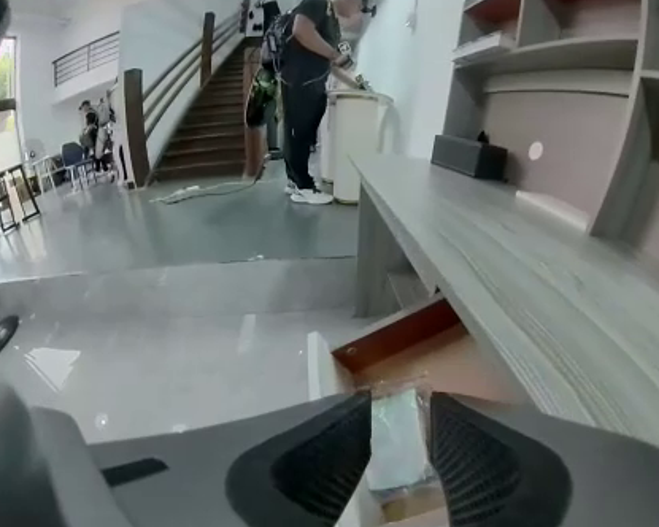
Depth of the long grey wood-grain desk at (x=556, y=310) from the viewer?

Approximately 10.7 cm

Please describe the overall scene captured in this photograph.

The photograph shows a bright indoor space with a glossy floor, viewed from above a pair of dark gripper fingers. A desk with shelving stands on the right, and a pale packet lies in a compartment beneath it. In the background, a person in dark clothing stands near a wooden staircase, and further people and chairs are visible on the left.

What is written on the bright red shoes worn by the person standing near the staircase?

The shoes worn by that person are white, not red.

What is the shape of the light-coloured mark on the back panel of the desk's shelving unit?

Round.

